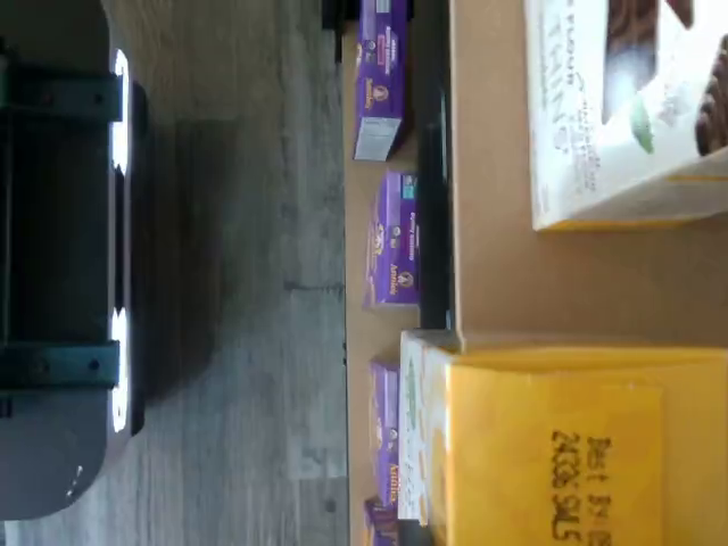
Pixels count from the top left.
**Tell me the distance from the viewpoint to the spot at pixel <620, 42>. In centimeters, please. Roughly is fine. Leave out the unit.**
18

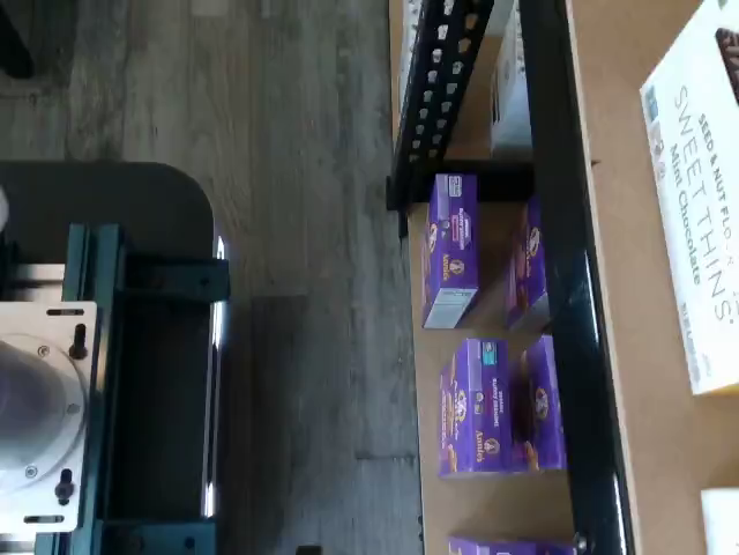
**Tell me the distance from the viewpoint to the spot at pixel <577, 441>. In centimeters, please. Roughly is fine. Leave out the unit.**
32

